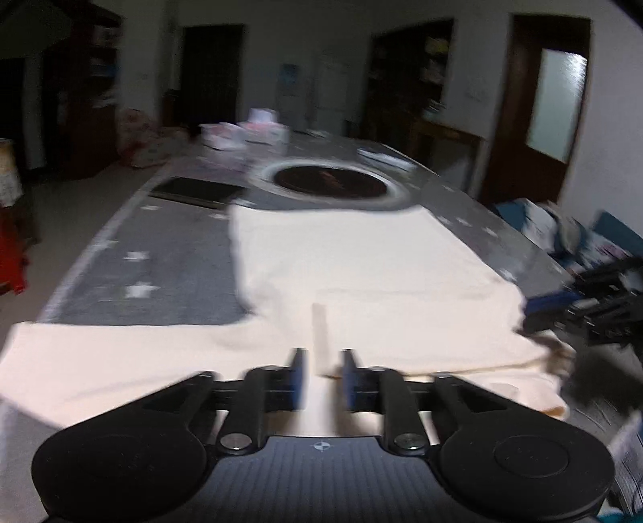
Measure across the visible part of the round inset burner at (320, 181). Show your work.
Real size ≈ 22.1 cm
Edges: (274, 176), (386, 188)
Apparent size = √((386 − 274)² + (188 − 176)²) = 113 px
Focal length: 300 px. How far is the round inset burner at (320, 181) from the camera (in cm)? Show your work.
Distance from the camera = focal length × real size / apparent size = 300 × 22.1 / 113 = 58.7 cm
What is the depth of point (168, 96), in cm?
326.8
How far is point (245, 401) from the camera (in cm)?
7.9
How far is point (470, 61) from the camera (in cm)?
204.7
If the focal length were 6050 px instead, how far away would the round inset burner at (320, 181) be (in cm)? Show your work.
Distance from the camera = focal length × real size / apparent size = 6050 × 22.1 / 113 = 1183.2 cm
